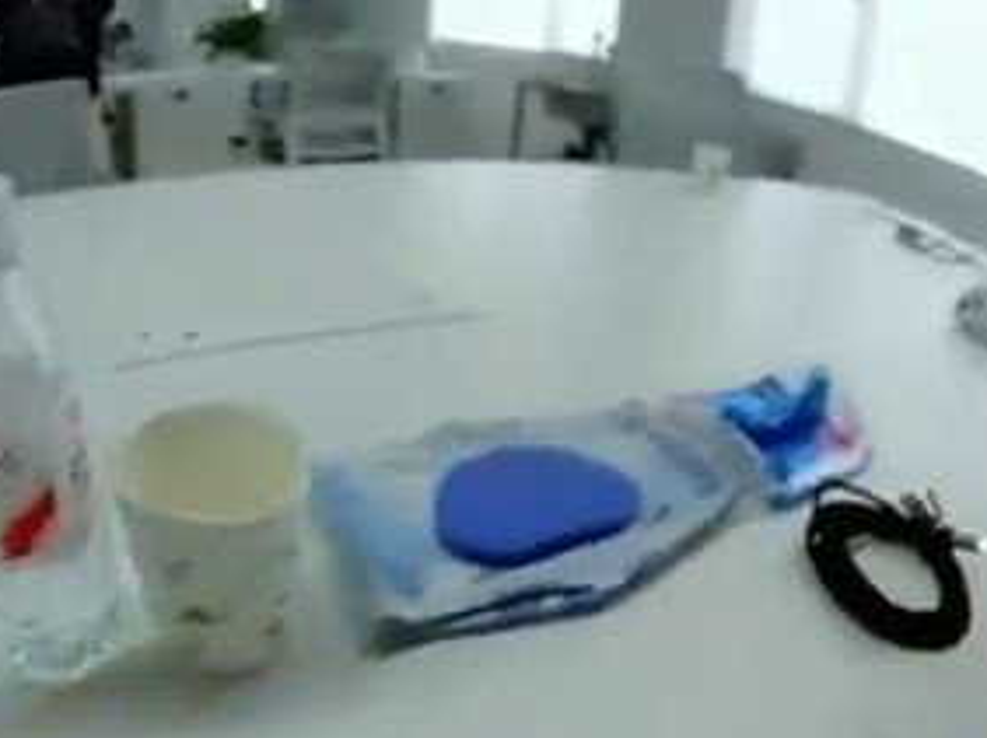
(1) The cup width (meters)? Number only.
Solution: 0.055
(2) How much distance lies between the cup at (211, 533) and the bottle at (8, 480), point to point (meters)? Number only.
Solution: 0.064
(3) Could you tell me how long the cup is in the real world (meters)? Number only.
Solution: 0.096
